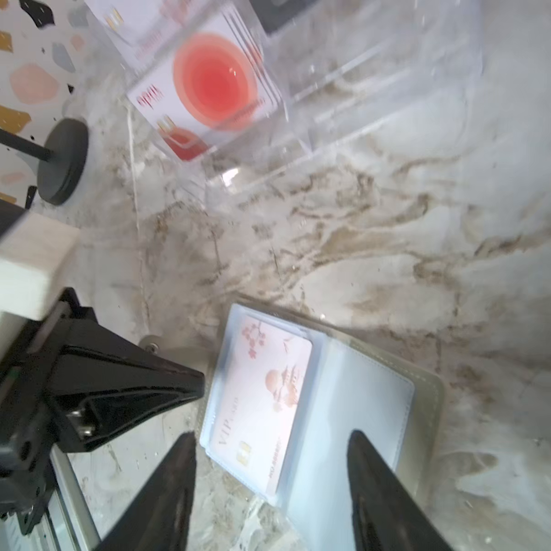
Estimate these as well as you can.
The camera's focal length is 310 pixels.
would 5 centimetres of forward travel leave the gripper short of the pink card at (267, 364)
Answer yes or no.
Yes
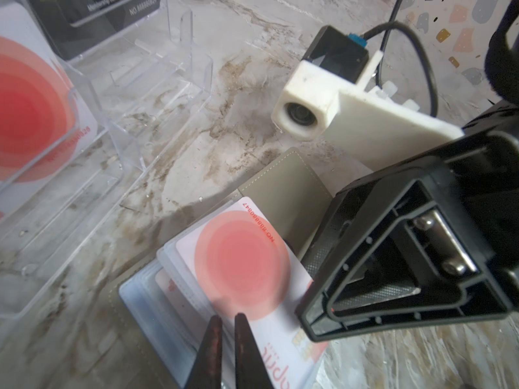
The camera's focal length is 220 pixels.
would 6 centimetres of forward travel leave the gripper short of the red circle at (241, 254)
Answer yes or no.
No
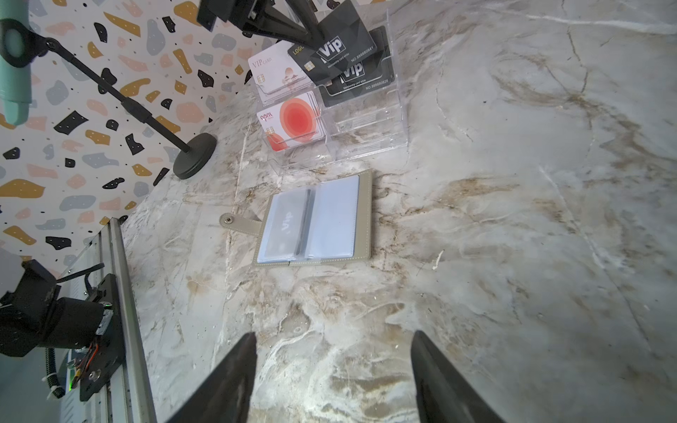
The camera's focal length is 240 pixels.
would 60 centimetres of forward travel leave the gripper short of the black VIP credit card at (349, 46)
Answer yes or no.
No
